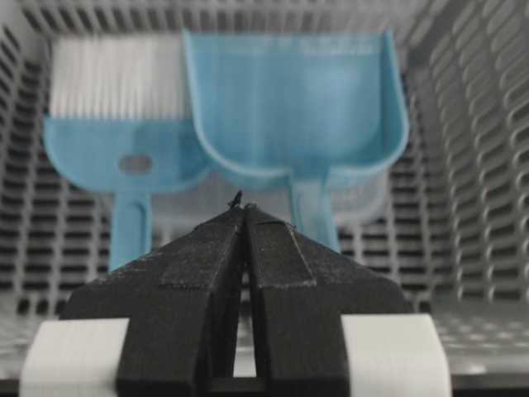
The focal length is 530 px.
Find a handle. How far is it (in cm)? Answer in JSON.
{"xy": [131, 214], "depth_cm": 35.7}
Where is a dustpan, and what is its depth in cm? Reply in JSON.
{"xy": [300, 112], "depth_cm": 39.4}
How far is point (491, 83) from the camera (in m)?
0.395
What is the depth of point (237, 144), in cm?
37.8
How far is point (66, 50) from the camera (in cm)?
41.0
